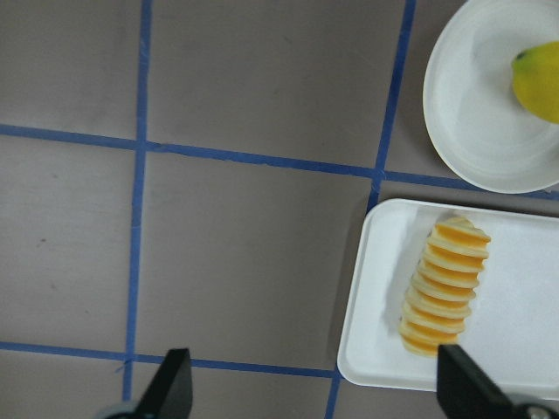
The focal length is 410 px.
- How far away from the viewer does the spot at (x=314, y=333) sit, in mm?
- About 458 millimetres.
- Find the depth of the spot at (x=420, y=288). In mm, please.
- I'd say 414 millimetres.
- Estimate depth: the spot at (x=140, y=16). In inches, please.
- I'd say 15 inches.
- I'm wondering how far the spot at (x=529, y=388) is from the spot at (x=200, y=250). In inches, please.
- About 17 inches apart.
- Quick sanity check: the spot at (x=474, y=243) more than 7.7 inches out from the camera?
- Yes
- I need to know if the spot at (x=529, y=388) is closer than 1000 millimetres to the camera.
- Yes
